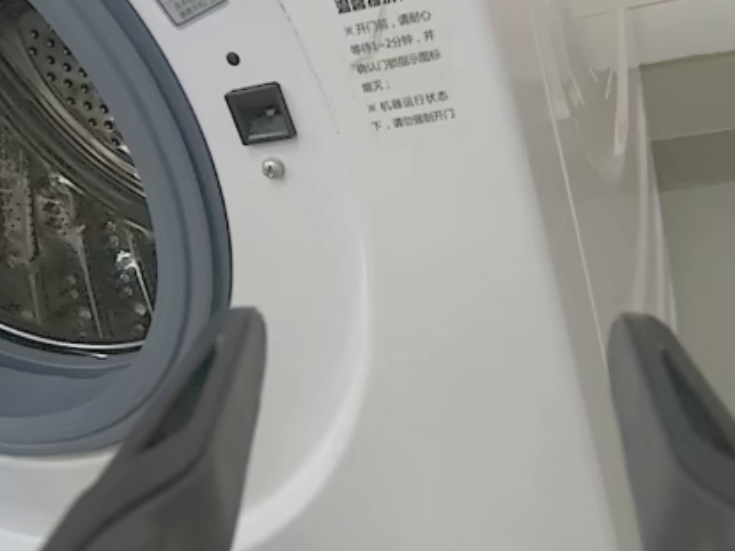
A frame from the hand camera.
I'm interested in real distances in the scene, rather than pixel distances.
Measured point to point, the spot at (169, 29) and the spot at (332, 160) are 72 mm apart.
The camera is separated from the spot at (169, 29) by 300 mm.
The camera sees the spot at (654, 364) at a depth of 94 mm.
